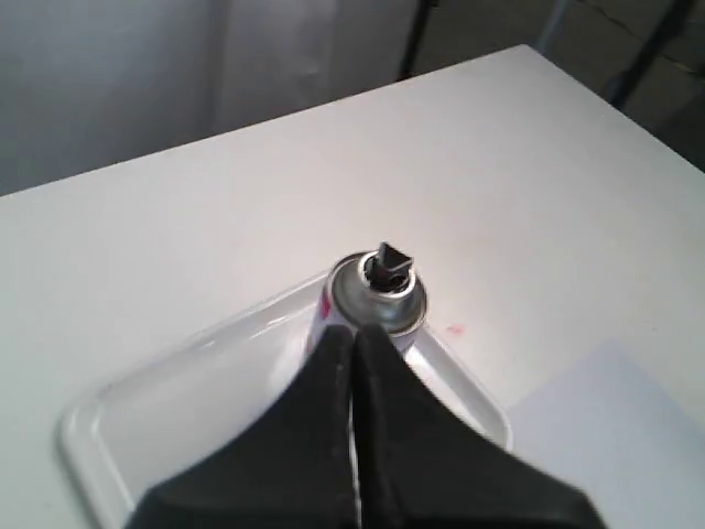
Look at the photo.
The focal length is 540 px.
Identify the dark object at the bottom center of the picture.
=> It is the robot's or hand-held device's black gripper.
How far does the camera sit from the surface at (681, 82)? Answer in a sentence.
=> The depth is 2.86 metres.
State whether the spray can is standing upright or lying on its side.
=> Standing upright
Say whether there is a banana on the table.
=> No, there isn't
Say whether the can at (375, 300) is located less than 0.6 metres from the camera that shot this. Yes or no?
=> yes
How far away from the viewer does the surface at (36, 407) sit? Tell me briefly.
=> Somewhere near 0.35 metres.
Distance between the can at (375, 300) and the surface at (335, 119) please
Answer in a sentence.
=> I get 0.37 metres.
